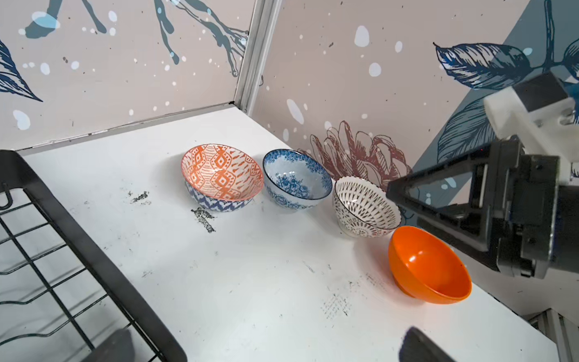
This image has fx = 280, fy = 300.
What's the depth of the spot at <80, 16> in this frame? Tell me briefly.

36.4 cm.

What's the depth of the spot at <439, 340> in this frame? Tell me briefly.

38.1 cm.

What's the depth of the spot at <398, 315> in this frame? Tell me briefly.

38.4 cm.

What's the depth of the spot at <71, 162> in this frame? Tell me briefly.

36.7 cm.

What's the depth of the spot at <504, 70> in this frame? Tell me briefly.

44.3 cm.

